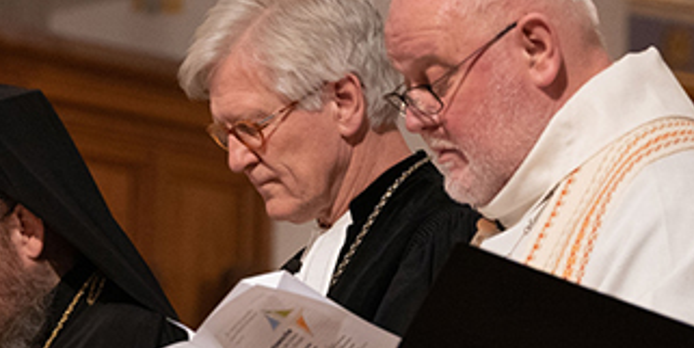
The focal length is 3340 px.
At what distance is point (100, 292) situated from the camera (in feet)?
29.4

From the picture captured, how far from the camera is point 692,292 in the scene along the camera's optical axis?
210 inches

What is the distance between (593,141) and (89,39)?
953cm

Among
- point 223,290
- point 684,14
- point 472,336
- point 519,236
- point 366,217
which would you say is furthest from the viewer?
point 684,14

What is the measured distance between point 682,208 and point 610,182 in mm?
315

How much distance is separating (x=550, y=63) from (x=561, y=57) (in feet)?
0.15

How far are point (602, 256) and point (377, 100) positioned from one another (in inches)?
84.0

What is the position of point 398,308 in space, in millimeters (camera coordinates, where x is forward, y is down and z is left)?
(6930, 278, -108)

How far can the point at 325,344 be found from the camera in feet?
16.4

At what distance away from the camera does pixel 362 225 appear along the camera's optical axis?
7.54 m

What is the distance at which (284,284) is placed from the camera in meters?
5.12

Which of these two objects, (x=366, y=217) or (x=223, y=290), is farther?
(x=223, y=290)

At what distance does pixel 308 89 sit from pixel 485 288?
357 centimetres

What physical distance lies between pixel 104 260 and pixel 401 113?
3.64 feet

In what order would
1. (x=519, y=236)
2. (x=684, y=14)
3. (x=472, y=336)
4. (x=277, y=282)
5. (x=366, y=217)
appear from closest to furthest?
1. (x=472, y=336)
2. (x=277, y=282)
3. (x=519, y=236)
4. (x=366, y=217)
5. (x=684, y=14)

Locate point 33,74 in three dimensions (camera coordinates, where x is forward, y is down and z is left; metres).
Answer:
(15.31, -0.45, 1.43)

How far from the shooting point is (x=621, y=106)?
613cm

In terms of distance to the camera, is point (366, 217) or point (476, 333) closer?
point (476, 333)

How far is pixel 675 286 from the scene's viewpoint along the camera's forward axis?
535 centimetres

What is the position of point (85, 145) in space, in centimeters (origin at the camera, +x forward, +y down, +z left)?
(1575, -13, 123)

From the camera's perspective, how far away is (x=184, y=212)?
1617 cm

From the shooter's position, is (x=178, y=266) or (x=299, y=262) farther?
(x=178, y=266)

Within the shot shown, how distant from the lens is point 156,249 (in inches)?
625
